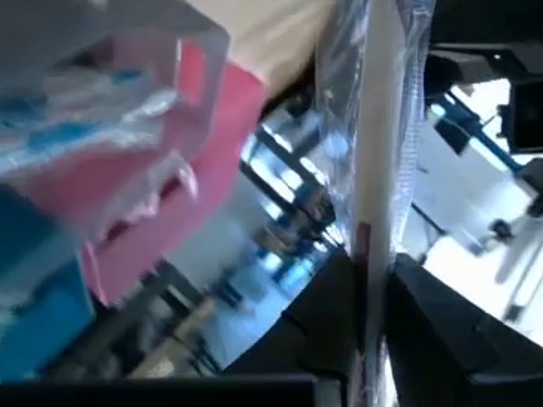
**Question:** which one is more distant the surface at <96, 366> or the surface at <469, 206>
**Answer:** The surface at <469, 206>.

**Question:** Quick one: depth of the surface at <299, 216>? Use feet.
**Answer:** Maybe 12.7 feet.

**Question:** Let me check the distance from the surface at <431, 91> to the surface at <96, 366>. Use feet.
**Answer:** I get 9.6 feet.

**Question:** How far is the surface at <123, 148> from where the picture was taken? Use feet.
**Answer:** 1.0 feet or so.

**Question:** How far is the surface at <123, 148> away from the surface at <300, 199>? Use feet.
**Answer:** Around 11.4 feet.

